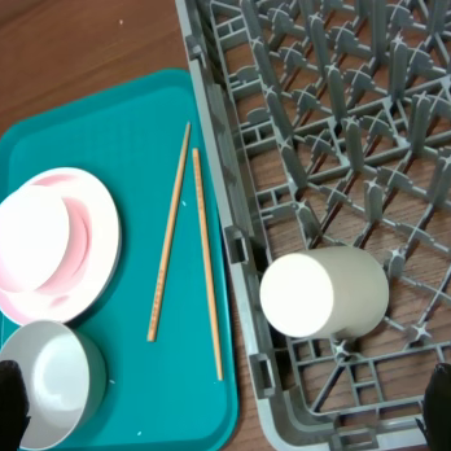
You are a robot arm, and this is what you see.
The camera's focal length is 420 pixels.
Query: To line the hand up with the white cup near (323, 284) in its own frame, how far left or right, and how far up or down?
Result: Right by 6.3 centimetres / down by 7.3 centimetres
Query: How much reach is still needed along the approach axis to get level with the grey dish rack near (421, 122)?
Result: 26.4 centimetres
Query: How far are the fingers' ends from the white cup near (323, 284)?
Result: 18.8 centimetres
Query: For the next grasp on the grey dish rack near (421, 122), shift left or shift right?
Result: Right
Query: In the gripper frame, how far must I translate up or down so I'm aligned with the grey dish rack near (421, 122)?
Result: Up by 1.3 centimetres
